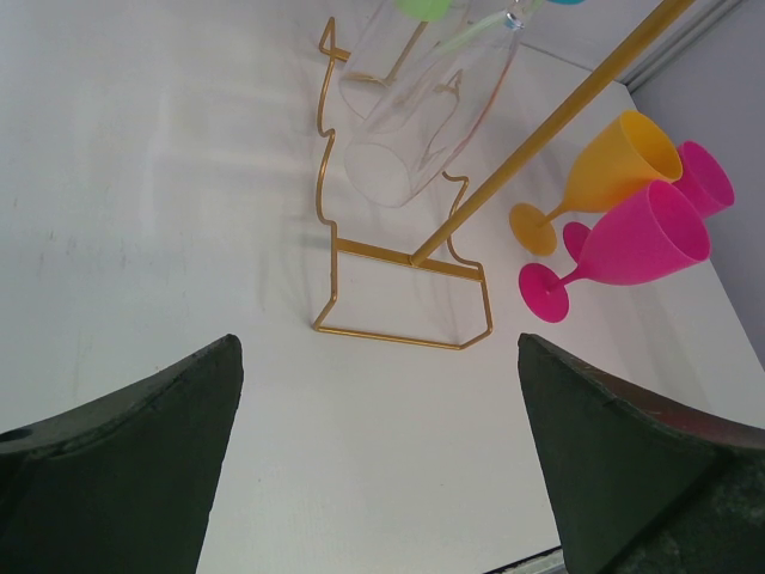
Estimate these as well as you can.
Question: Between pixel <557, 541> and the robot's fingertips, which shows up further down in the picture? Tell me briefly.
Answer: Pixel <557, 541> is further down in the picture.

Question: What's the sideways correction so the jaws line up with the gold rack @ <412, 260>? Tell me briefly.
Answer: That's 26 millimeters to the right.

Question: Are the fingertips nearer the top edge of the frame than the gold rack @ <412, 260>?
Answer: No.

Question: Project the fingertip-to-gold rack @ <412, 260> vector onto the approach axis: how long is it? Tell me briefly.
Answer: Estimated 189 millimeters.

